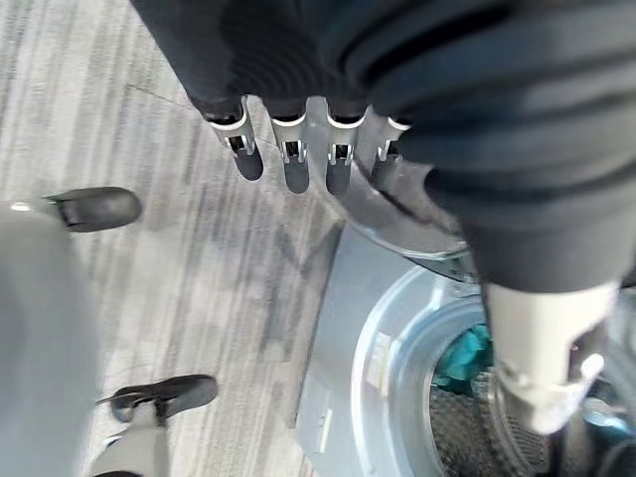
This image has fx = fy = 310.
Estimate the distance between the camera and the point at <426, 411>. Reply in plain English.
The point at <426, 411> is at a depth of 48.5 cm.
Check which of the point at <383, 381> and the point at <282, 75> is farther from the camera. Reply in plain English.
When the point at <383, 381> and the point at <282, 75> are compared by camera distance, the farther is the point at <383, 381>.
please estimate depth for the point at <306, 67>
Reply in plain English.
Relative to the camera, the point at <306, 67> sits at a depth of 7.4 cm.
